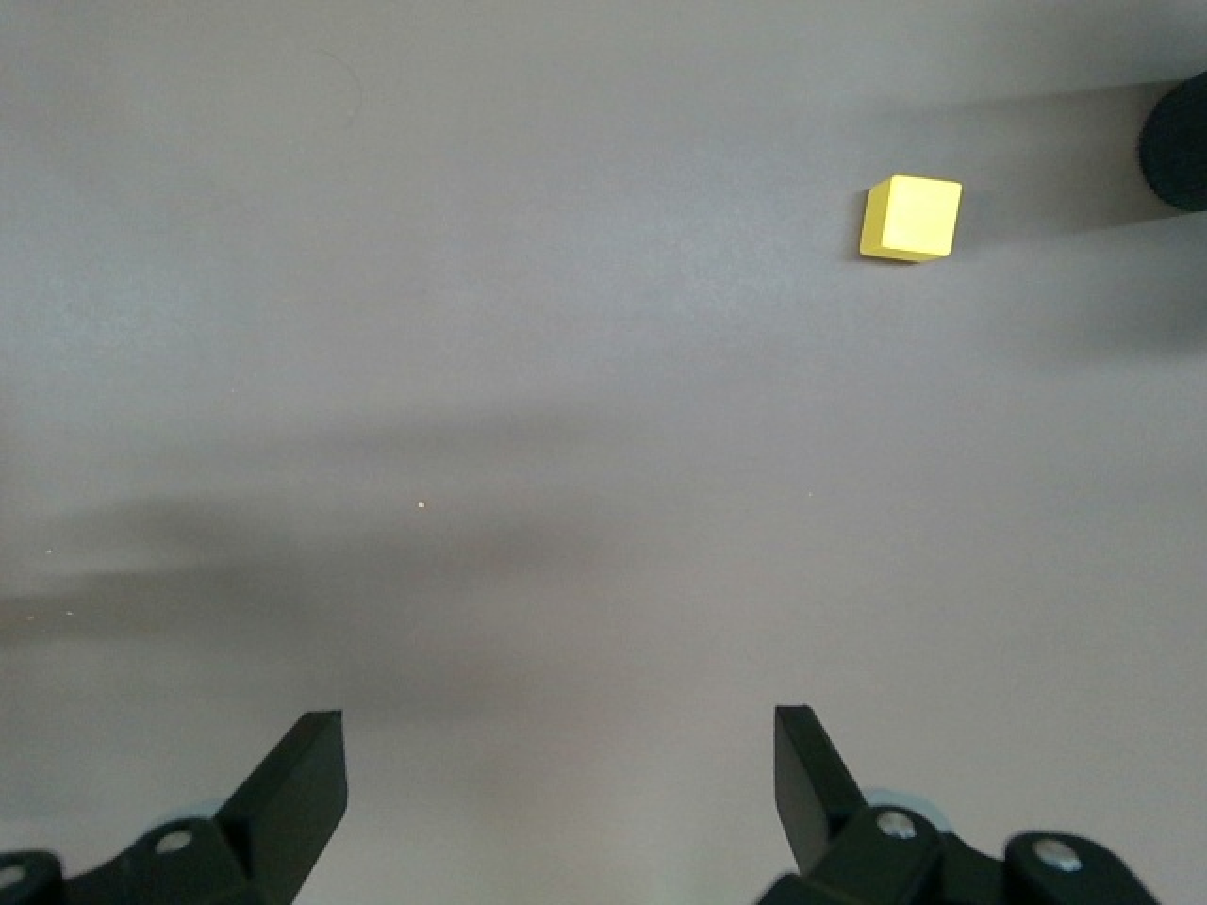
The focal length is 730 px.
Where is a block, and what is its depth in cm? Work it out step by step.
Pixel: (911, 215)
Opposite edges: (864, 213), (956, 224)
Apparent size = sqrt((956 - 864)**2 + (224 - 213)**2) = 93 px
Actual size ~ 6.4 cm
Depth = focal length * actual size / apparent size = 730 * 6.4 / 93 = 50.2 cm
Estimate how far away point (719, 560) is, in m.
0.599
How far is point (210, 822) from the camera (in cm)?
10.7
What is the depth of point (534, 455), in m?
0.585
